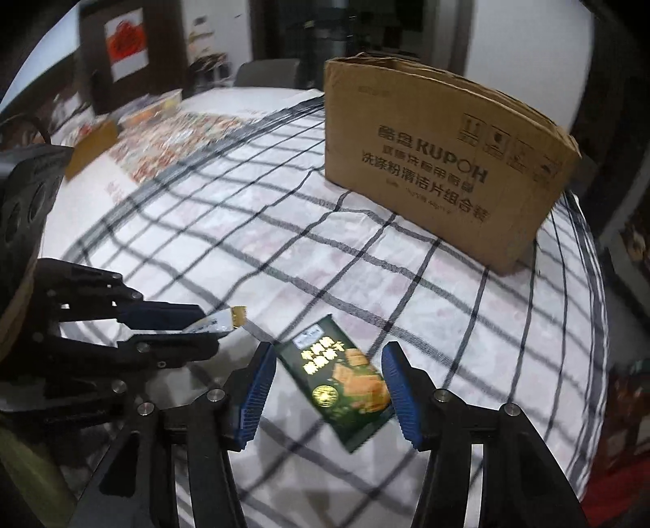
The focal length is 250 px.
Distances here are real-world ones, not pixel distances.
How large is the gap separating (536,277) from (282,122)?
1.660 ft

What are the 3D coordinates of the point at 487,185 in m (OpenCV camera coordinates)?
(0.128, -0.076, 0.162)

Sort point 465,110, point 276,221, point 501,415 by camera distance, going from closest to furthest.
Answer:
point 501,415 < point 465,110 < point 276,221

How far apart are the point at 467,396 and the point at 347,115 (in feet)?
0.864

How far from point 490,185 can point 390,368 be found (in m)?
0.165

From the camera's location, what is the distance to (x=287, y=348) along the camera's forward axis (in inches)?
6.49

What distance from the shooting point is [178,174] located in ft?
1.068

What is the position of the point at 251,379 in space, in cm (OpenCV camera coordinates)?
(-2.9, 3.8, 8.6)

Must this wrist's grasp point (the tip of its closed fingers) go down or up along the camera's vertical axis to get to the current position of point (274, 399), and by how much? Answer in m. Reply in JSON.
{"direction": "down", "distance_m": 0.044}

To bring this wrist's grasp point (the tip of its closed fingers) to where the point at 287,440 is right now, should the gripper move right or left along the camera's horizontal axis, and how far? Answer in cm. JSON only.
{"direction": "left", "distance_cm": 2.8}

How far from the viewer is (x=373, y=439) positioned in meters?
0.137

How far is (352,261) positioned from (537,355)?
19.9 cm

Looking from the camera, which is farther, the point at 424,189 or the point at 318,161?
the point at 318,161

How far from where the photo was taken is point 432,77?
0.719 feet

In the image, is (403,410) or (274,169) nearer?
(403,410)

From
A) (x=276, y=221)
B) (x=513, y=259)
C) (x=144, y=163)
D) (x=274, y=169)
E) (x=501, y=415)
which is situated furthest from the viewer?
(x=144, y=163)

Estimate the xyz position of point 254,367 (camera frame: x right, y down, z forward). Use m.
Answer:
(-0.030, 0.036, 0.094)

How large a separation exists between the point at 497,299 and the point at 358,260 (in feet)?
0.458

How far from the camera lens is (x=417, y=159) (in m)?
0.193

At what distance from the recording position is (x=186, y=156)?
367mm

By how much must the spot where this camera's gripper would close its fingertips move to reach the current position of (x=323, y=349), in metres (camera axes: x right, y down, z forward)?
(-0.005, 0.010, 0.034)

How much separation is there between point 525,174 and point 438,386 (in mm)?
171

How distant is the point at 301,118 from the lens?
0.445 m

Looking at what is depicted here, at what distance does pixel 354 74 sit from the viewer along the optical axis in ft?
0.535

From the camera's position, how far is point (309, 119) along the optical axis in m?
0.440

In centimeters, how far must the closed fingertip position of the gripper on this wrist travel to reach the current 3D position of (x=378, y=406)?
5.5
